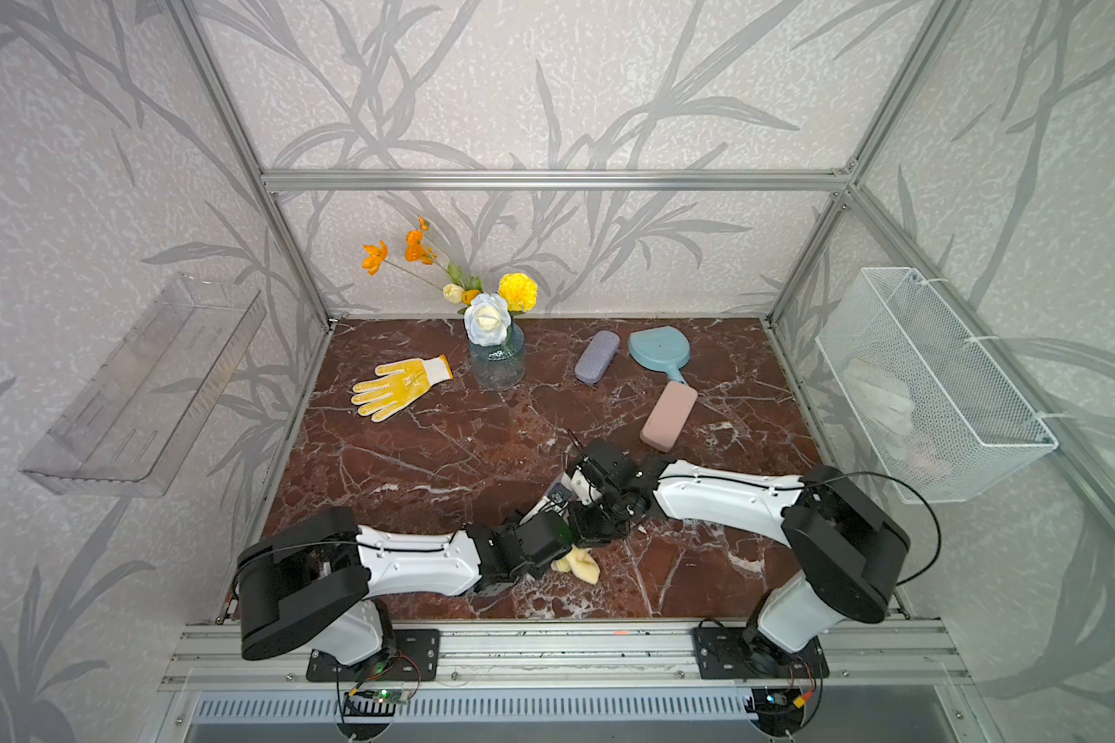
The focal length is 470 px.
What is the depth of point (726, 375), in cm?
112.7
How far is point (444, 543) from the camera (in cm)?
56.5
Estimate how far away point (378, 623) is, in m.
0.652
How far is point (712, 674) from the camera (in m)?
0.732
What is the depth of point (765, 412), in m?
1.055
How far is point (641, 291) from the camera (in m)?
1.224
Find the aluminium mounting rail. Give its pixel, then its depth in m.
(475, 654), 0.765 m
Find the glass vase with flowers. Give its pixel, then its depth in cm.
(495, 335), 78.0 cm
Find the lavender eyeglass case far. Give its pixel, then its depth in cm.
(600, 350), 112.3 cm
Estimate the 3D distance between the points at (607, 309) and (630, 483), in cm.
68.8
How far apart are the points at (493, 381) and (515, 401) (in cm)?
7.3
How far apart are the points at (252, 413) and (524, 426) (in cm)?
56.1
